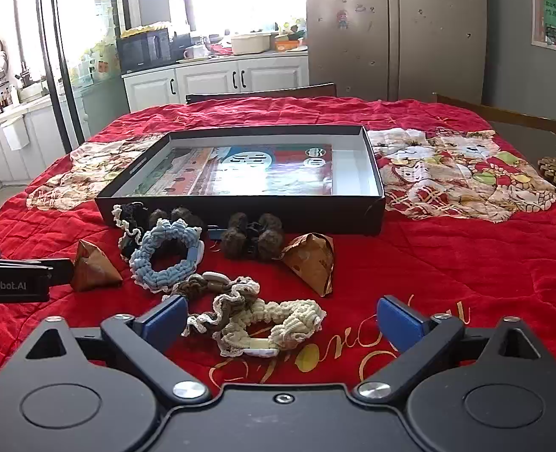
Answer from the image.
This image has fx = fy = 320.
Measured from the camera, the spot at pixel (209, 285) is 24 centimetres away.
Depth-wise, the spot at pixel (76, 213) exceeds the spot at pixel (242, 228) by 10 centimetres.
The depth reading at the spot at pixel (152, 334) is 9 centimetres.
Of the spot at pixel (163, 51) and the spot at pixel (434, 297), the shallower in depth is the spot at pixel (434, 297).
